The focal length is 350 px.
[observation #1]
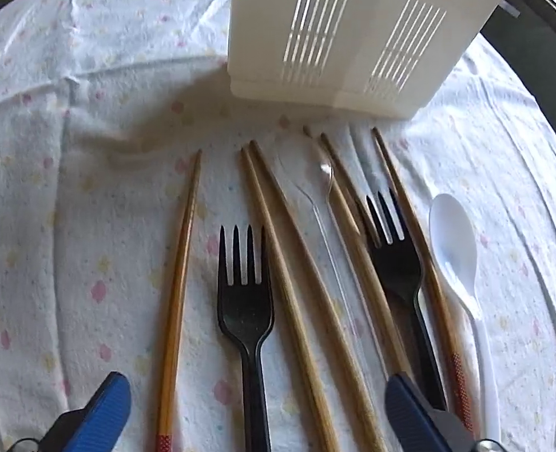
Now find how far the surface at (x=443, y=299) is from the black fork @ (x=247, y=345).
around 4 in
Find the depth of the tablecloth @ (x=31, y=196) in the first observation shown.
around 6 in
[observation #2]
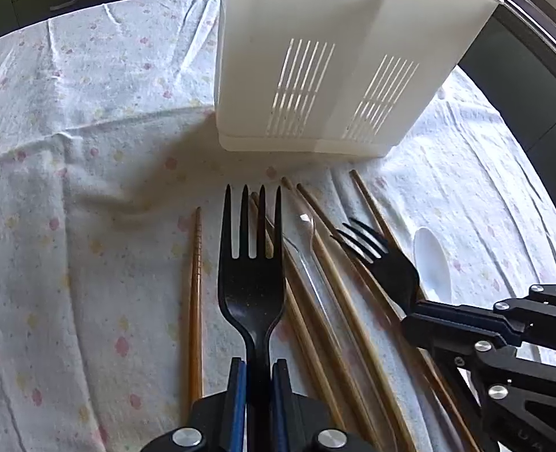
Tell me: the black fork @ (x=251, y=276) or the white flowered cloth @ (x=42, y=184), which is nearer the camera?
the black fork
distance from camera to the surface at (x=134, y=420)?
around 6 in
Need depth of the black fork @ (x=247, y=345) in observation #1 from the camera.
around 6 in
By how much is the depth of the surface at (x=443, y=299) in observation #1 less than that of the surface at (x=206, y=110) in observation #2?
3 in
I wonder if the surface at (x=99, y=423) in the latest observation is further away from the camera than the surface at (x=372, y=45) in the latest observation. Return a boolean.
false
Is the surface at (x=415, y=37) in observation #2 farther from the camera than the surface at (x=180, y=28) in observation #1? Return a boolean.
false
